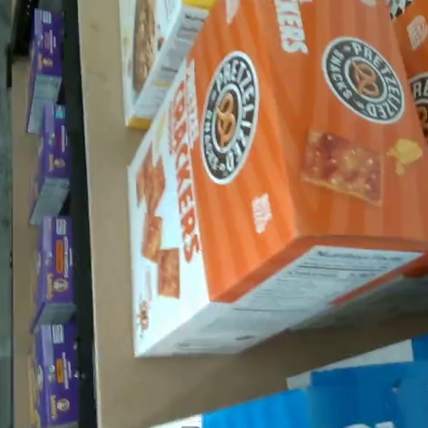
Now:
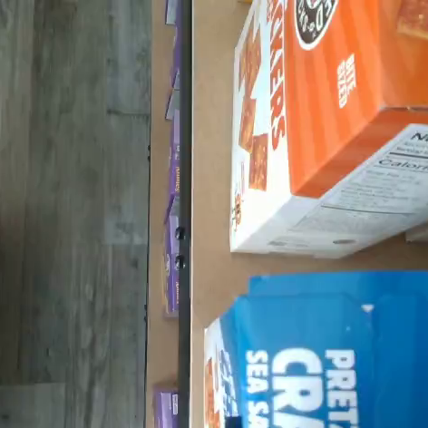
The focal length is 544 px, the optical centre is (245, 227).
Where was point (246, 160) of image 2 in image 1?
[152, 269]
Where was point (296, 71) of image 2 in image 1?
[208, 199]
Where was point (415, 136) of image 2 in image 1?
[317, 253]
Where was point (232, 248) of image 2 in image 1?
[137, 353]
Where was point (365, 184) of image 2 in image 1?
[273, 289]
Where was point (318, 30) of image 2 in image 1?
[230, 170]
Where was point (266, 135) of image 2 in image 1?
[177, 249]
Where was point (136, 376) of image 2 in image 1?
out of view
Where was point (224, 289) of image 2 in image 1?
[131, 395]
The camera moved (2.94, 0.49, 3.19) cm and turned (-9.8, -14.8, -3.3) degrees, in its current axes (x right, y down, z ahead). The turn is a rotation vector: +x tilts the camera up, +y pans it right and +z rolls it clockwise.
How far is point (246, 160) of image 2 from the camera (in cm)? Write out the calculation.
Match in image 1: (152, 269)
Lens distortion: small
Corrected for the turn = (152, 269) rotated by (9.8, 14.8, 3.3) degrees = (294, 174)
Disparity in x = 294 - 246 = 48 px
Pixels from centre = 294 - 245 = 49 px
Depth = (focal length * move right - pixels from centre * move ahead) / disparity = (544 * 2.94 - 49 * 3.19) / 48 = (1599.36 - 156.31) / 48 = 1443.05 / 48 = 30.1 cm
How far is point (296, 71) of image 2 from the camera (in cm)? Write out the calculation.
Match in image 1: (208, 199)
Lens distortion: small
Corrected for the turn = (208, 199) rotated by (9.8, 14.8, 3.3) degrees = (356, 104)
Disparity in x = 356 - 296 = 60 px
Pixels from centre = 356 - 245 = 111 px
Depth = (focal length * move right - pixels from centre * move ahead) / disparity = (544 * 2.94 - 111 * 3.19) / 60 = (1599.36 - 354.09) / 60 = 1245.27 / 60 = 20.8 cm
